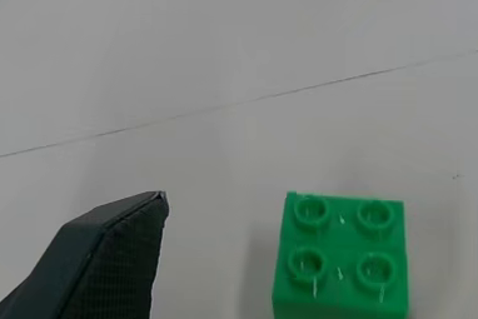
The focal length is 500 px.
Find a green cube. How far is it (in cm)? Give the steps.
Pixel: (342, 275)
Opposite edges: (275, 274), (407, 286)
Span in the image = √((407 − 275)² + (286 − 274)²) = 133 px
Real span ≈ 3.2 cm
Depth = focal length × real span ÷ span in the image = 500 × 3.2 ÷ 133 = 12.0 cm
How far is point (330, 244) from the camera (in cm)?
12.8
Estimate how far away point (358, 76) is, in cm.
23.7
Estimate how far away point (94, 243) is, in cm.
7.0
